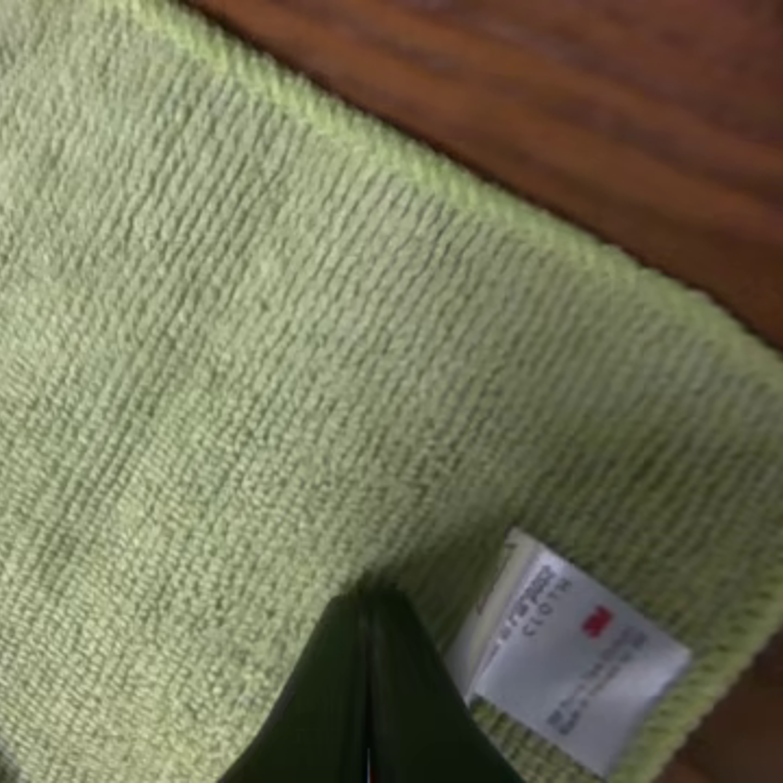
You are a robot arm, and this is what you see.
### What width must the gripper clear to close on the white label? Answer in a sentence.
A gripper closing on the white label needs an opening of about 1.0 inches.

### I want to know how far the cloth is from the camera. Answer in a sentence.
From the look of it, the cloth is 3.9 inches from the camera.

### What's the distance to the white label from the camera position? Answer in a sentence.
Looking through the camera, the white label is about 3.7 inches away.

